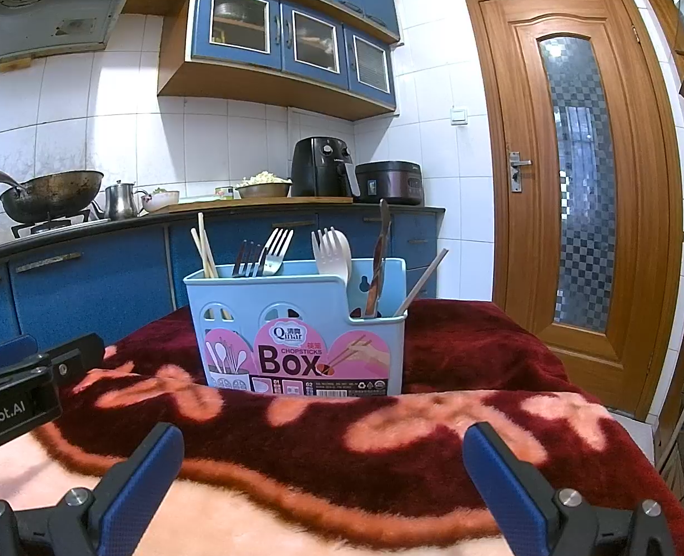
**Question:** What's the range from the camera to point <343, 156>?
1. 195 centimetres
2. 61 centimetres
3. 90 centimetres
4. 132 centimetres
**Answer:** 4

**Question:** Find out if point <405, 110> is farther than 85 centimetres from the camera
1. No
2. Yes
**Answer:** 2

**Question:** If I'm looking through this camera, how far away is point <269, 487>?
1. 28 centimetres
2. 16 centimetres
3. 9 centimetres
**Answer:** 2

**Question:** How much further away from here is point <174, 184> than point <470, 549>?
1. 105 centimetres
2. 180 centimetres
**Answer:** 1

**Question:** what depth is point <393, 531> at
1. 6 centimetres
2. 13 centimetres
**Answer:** 2

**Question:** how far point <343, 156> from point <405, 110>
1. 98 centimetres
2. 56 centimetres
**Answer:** 2

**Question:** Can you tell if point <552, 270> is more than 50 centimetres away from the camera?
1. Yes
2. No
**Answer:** 1

